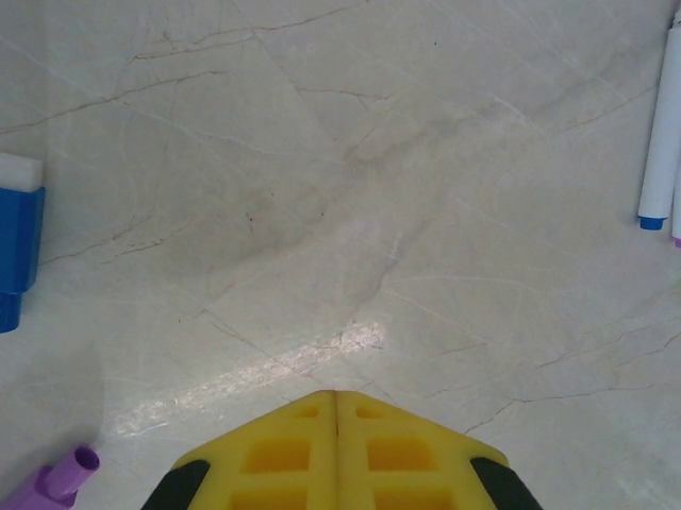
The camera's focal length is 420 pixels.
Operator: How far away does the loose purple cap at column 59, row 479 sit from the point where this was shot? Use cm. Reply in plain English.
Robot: The depth is 11.3 centimeters.
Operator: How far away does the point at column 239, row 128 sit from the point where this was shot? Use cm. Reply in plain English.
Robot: The depth is 11.0 centimeters.
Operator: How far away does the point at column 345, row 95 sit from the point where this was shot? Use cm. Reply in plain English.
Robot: The depth is 11.6 centimeters.
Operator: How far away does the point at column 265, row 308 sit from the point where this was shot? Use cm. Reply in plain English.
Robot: The depth is 12.7 centimeters.
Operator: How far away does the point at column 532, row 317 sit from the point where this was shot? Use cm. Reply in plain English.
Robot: The depth is 16.6 centimeters.
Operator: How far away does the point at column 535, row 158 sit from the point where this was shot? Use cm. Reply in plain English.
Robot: The depth is 14.4 centimeters.
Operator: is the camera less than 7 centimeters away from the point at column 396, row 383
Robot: no
